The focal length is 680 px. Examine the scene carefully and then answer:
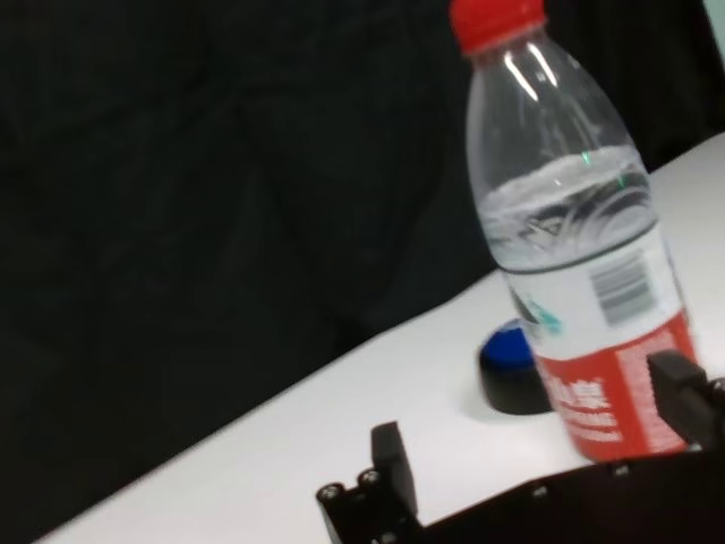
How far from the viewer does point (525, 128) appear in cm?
24.7

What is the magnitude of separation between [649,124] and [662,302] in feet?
2.05

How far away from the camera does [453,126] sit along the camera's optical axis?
645 millimetres

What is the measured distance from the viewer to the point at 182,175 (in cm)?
54.6

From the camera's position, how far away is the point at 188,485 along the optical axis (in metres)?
0.52

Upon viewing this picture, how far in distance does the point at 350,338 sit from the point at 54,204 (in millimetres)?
288

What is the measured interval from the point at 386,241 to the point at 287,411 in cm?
18.2

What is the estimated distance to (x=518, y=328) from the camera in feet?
1.42

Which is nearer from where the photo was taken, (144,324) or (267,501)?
(267,501)

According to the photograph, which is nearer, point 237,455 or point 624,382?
point 624,382

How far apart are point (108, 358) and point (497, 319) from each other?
0.31 meters

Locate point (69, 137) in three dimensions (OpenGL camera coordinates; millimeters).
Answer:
(-216, 105, -493)

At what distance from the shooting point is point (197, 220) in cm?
55.6

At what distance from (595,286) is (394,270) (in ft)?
1.31

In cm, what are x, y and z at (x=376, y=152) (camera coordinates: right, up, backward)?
(0.6, 12.0, -61.7)

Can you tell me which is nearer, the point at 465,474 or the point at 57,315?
the point at 465,474

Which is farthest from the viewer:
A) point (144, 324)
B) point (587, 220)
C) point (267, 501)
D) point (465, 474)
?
point (144, 324)

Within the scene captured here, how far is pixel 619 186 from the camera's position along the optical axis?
0.803ft

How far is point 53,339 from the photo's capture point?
1.676ft

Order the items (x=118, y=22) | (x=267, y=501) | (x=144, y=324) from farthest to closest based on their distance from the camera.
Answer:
(x=144, y=324)
(x=118, y=22)
(x=267, y=501)

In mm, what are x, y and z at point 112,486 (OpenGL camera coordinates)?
(-210, -164, -559)

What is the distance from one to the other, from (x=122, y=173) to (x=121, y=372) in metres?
0.15

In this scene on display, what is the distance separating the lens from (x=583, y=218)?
0.24 meters
